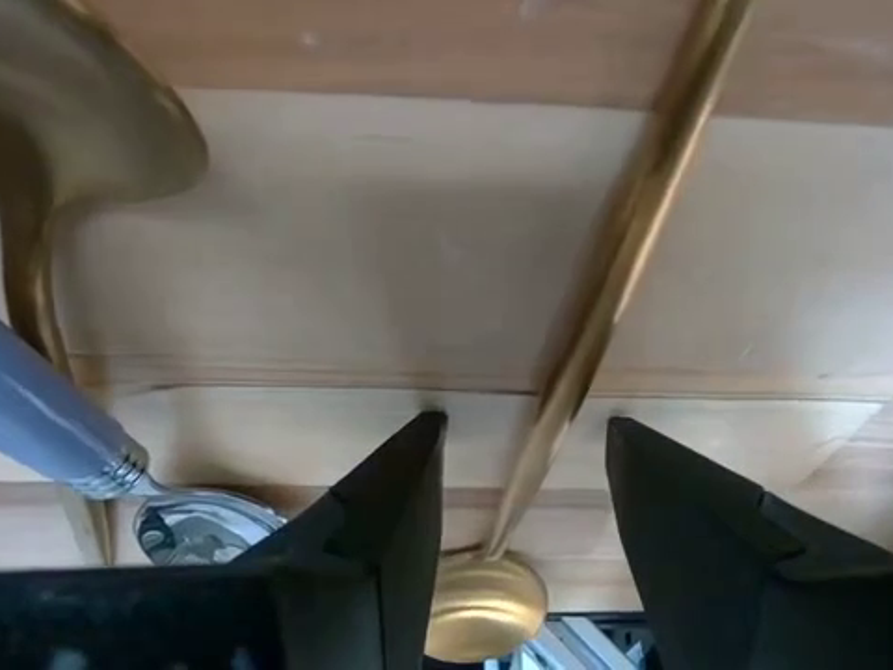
**Horizontally speaking, is the lavender-handled spoon at pixel (4, 402) right of the tool tip?**
no

**image from the wrist: is it up or down to get on the lavender-handled spoon at pixel (4, 402)**
up

